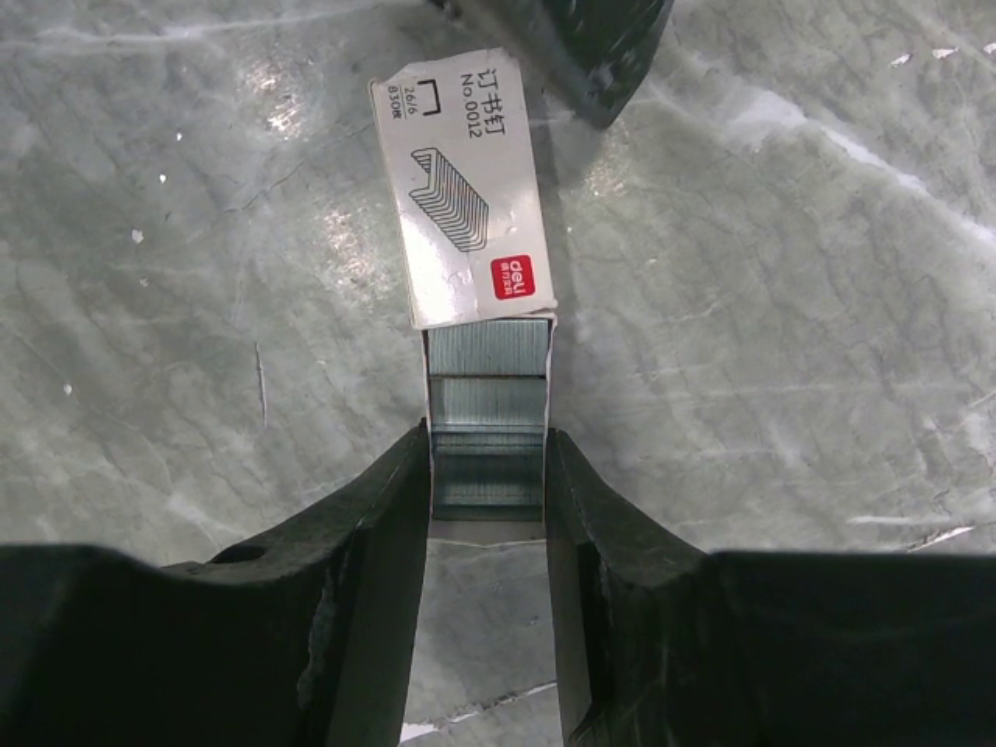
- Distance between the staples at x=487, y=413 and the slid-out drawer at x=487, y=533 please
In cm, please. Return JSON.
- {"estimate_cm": 3.3}
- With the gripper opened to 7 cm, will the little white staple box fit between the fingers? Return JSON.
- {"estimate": true}
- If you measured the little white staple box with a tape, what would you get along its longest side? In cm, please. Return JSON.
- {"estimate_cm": 10.3}
